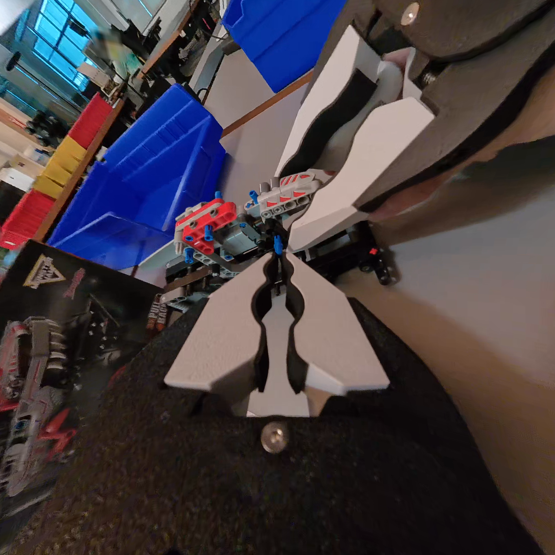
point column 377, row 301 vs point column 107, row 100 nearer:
Point column 377, row 301
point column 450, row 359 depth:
122 millimeters
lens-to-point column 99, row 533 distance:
38 millimeters
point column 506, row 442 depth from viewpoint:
100 millimeters
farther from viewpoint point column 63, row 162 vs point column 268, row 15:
Point column 63, row 162
